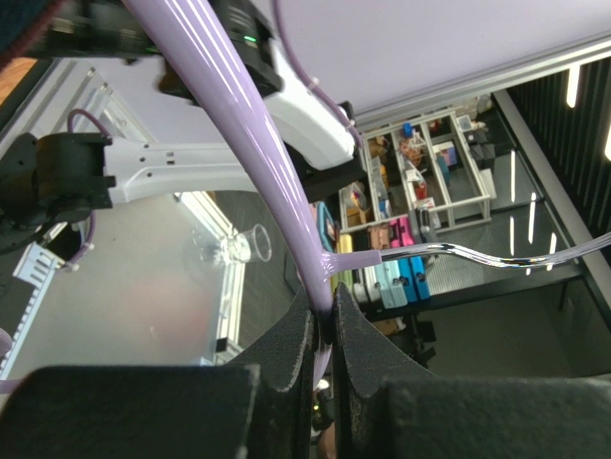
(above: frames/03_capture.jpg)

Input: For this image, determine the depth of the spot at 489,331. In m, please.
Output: 4.04 m, roughly.
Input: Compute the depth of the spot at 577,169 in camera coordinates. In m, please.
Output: Somewhere near 3.84 m.
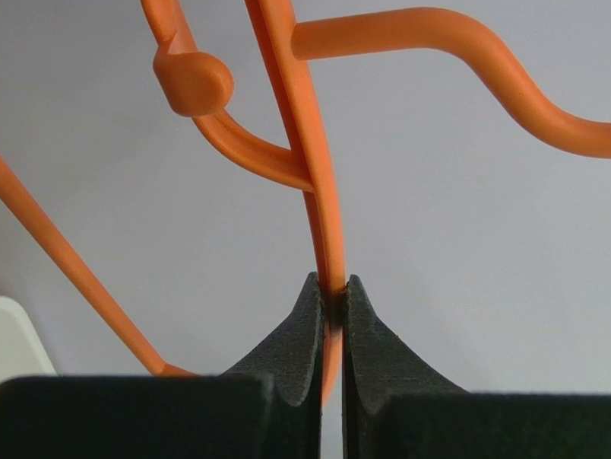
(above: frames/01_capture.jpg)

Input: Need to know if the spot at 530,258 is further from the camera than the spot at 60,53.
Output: Yes
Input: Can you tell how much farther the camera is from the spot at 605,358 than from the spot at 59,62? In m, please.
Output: About 0.10 m.
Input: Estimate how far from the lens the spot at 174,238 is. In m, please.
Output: That's 0.41 m.
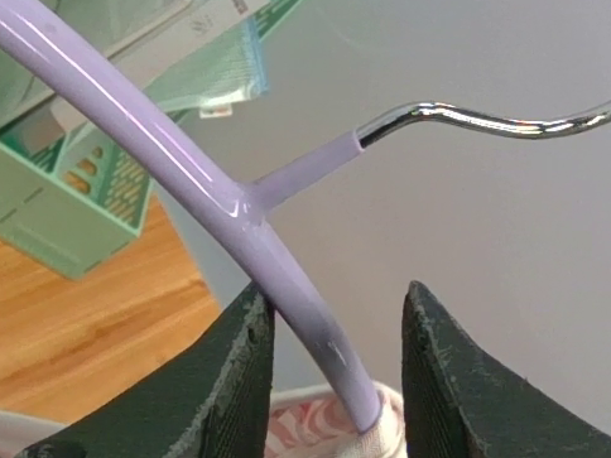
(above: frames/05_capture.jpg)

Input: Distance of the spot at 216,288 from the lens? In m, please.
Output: 0.82 m from the camera.
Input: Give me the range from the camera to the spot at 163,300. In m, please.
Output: Its depth is about 0.77 m.
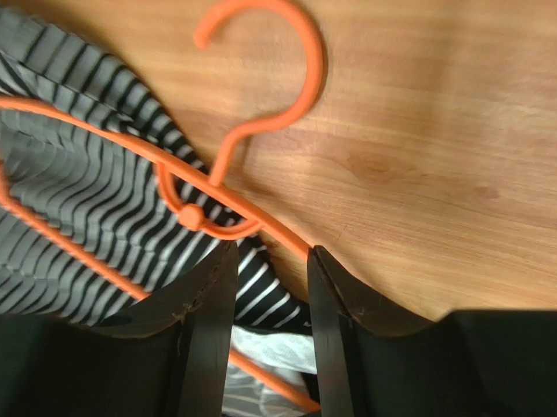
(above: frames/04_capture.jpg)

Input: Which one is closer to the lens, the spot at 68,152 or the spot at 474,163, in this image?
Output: The spot at 474,163, I think.
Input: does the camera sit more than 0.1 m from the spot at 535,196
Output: Yes
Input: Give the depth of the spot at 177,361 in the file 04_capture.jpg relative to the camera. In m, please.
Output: It's about 0.06 m away.
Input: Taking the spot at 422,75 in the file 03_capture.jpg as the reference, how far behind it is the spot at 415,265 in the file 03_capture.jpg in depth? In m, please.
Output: Something like 3.36 m.
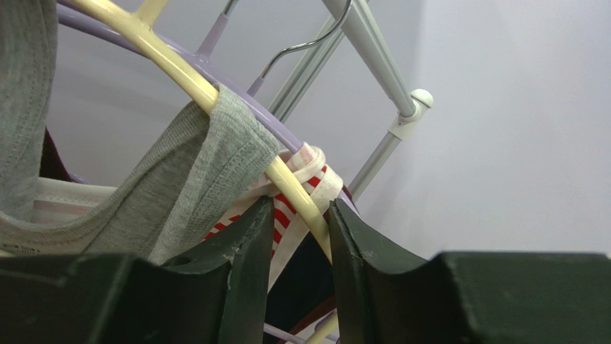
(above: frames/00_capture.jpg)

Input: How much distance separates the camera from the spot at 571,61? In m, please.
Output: The camera is 0.43 m from the spot at 571,61.
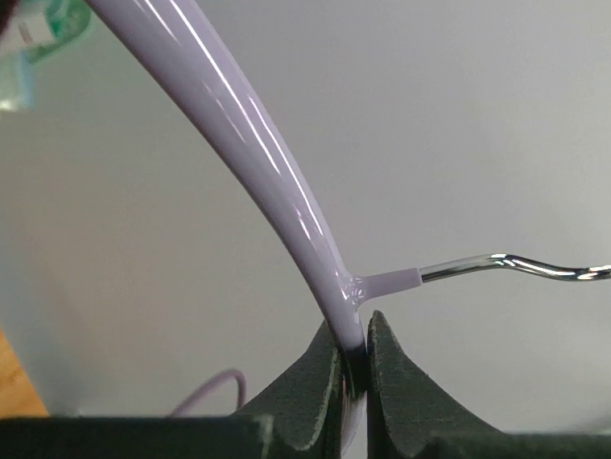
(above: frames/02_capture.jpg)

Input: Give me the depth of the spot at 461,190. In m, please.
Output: It's about 0.67 m away.
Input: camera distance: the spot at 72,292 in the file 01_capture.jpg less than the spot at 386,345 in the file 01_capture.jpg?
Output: No
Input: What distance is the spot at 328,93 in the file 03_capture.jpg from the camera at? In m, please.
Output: Estimated at 0.74 m.
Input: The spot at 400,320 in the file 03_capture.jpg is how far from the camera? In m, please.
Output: Close to 4.31 m.
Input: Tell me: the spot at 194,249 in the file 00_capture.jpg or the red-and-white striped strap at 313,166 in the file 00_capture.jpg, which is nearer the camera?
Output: The spot at 194,249 in the file 00_capture.jpg is the nearer one.
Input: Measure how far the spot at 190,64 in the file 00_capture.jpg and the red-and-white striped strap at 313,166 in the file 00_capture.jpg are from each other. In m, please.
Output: About 0.07 m apart.
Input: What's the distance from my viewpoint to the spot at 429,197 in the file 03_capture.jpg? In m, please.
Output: 4.61 m from the camera.
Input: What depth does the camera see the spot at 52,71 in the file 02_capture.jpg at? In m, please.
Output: 0.68 m, roughly.
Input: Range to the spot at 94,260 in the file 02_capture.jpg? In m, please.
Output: I'd say 0.73 m.
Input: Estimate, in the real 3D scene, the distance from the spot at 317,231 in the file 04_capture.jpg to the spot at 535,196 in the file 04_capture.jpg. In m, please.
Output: About 0.09 m apart.
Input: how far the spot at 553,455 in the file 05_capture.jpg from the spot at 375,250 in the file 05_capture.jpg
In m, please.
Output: 0.69 m or so.
